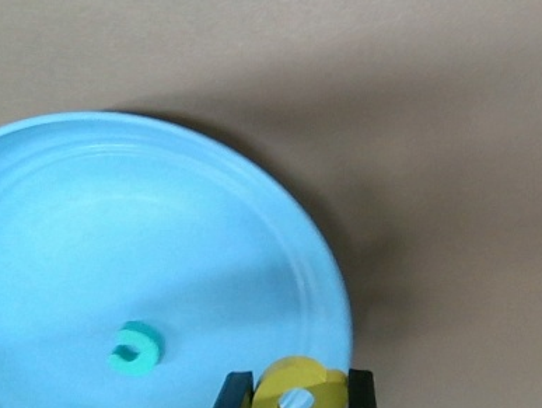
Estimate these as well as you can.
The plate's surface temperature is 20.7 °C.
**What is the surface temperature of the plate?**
20.7 °C

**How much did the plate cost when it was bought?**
The photo can't show what the plate cost.

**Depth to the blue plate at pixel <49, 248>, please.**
0.250 m

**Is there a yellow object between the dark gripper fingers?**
Yes, there is.

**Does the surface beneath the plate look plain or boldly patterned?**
It looks plain, with no bold pattern.

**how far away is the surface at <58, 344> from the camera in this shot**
0.264 m

